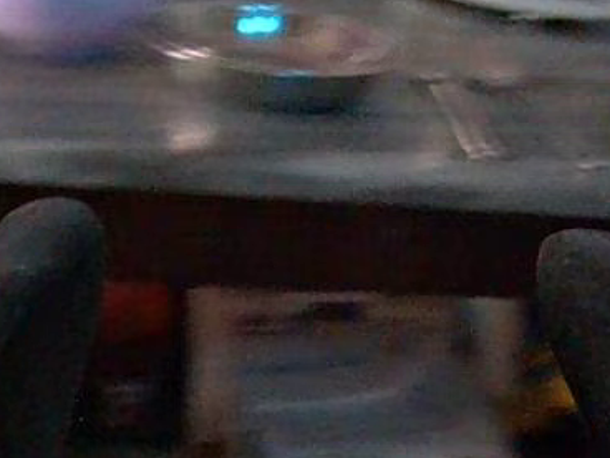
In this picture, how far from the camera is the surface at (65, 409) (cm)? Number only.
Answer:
8.6
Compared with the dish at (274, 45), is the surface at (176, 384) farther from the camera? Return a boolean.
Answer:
true
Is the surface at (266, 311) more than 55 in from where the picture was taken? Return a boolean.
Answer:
false
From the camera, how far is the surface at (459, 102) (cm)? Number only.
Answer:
43.5
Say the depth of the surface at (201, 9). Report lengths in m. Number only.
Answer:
0.439
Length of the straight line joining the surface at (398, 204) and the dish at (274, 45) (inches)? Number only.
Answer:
6.6
